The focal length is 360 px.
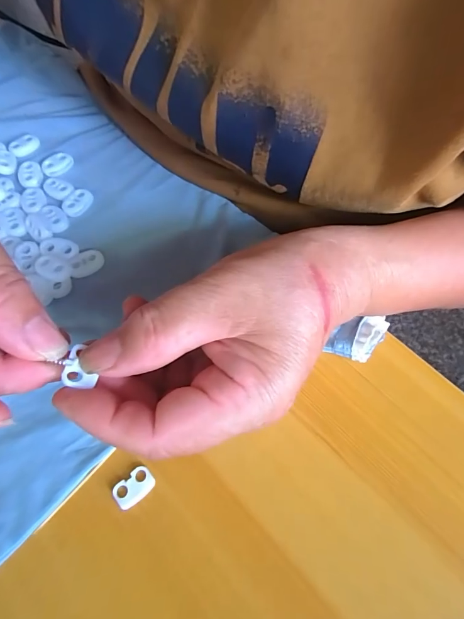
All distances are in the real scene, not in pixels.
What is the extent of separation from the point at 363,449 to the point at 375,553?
0.141 ft

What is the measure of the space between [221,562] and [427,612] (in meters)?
0.087

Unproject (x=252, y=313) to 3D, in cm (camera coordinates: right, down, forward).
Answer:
(0.7, 0.2, 12.7)

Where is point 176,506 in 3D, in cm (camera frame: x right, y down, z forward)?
(-2.5, 9.1, 16.3)

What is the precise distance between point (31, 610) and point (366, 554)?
0.145 m

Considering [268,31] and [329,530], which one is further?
[329,530]

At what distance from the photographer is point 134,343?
12.8cm

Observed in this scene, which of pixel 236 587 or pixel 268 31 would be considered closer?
pixel 268 31

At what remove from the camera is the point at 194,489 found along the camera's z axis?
166 millimetres

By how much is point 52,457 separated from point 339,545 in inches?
5.45

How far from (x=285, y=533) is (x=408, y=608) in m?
0.057

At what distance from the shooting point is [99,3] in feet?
0.587

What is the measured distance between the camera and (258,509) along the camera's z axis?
0.162 m

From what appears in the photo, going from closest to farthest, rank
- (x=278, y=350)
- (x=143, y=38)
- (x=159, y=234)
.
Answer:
1. (x=278, y=350)
2. (x=143, y=38)
3. (x=159, y=234)

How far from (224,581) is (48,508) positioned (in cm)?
8.4

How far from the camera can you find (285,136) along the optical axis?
0.157 meters

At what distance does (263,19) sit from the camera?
0.127 meters

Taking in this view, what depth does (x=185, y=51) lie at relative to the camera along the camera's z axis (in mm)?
160

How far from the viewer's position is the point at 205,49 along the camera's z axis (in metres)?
0.156

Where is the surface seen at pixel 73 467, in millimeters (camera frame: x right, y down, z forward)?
(-74, 74, 168)

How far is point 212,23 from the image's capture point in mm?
150

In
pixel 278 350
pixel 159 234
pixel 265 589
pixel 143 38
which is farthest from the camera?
pixel 159 234
